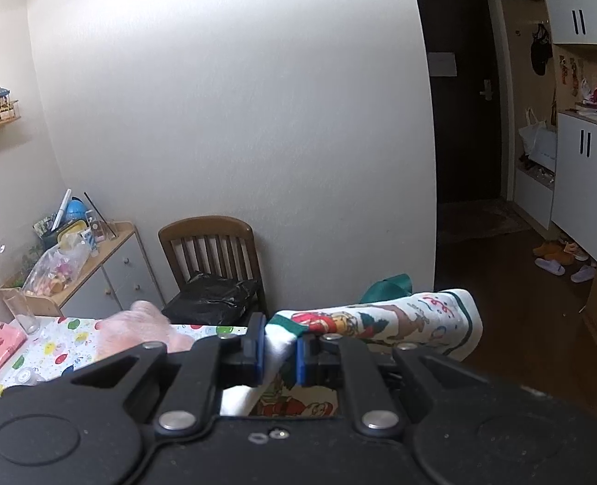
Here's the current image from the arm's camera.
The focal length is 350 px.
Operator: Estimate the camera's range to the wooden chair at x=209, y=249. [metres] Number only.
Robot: 1.38
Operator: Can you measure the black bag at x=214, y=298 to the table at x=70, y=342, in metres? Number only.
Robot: 0.58
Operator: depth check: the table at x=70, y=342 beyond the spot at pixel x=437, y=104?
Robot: No
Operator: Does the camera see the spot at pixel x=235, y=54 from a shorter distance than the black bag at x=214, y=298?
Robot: Yes
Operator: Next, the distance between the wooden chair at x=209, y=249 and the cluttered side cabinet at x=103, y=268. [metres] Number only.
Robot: 0.44
